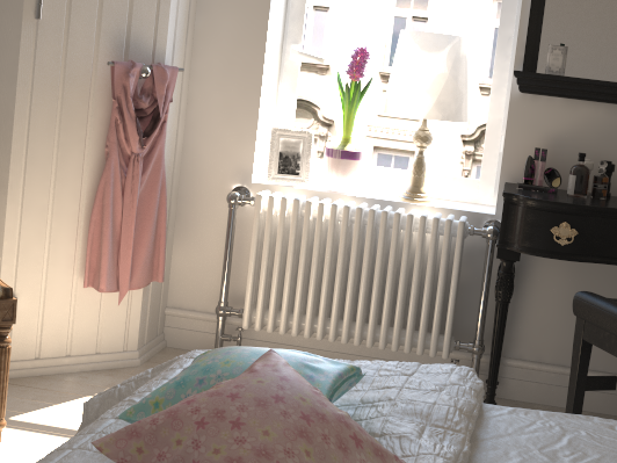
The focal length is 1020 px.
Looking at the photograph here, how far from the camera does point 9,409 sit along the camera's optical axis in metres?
3.37

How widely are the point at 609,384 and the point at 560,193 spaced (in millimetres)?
761

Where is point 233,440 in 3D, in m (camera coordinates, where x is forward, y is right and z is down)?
(1.59, -0.11, 0.31)

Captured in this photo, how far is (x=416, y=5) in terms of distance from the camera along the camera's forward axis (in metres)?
4.02

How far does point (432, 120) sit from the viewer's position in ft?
13.4

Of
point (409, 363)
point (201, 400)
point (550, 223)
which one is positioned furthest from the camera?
point (550, 223)

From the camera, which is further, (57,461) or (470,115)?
(470,115)

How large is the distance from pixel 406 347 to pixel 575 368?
0.82m

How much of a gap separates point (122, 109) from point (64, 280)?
630 mm

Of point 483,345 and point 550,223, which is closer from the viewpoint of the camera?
point 550,223

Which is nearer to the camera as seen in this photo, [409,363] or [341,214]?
[409,363]

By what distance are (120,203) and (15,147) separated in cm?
40

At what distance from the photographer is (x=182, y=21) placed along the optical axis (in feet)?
12.6

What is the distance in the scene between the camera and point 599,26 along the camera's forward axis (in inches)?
143

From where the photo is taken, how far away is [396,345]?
3.81 meters

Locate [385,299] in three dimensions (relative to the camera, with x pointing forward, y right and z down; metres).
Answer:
(3.79, 0.29, 0.25)

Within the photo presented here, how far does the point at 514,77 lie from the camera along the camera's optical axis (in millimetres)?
3735

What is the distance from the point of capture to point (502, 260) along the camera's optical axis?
3517mm

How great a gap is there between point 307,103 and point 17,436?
174 cm

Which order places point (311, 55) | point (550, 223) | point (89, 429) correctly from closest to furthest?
1. point (89, 429)
2. point (550, 223)
3. point (311, 55)

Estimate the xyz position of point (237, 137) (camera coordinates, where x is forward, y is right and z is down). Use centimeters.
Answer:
(400, -28, -37)

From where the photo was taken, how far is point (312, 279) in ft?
12.6

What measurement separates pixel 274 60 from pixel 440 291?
3.74 feet
